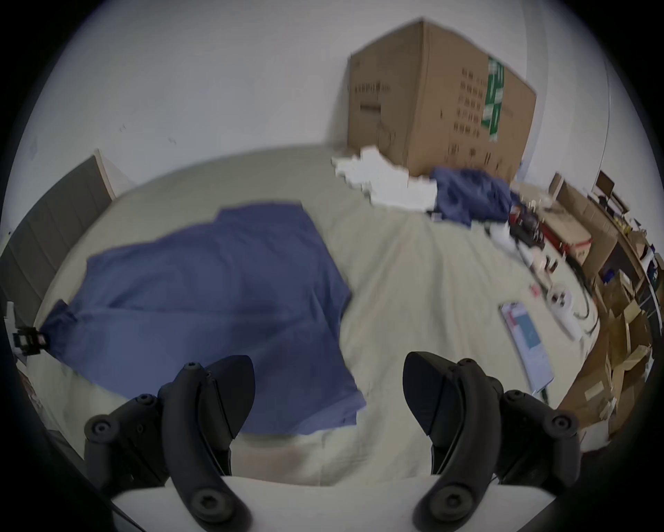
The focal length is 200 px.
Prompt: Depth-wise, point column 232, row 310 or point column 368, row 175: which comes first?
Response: point column 232, row 310

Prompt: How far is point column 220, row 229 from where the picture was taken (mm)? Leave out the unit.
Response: 300

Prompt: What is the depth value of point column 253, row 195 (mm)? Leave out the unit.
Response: 428

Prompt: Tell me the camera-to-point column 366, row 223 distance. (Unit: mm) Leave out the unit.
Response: 348

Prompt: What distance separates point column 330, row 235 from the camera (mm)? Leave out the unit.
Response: 321

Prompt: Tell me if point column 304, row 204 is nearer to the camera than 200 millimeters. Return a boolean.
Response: false

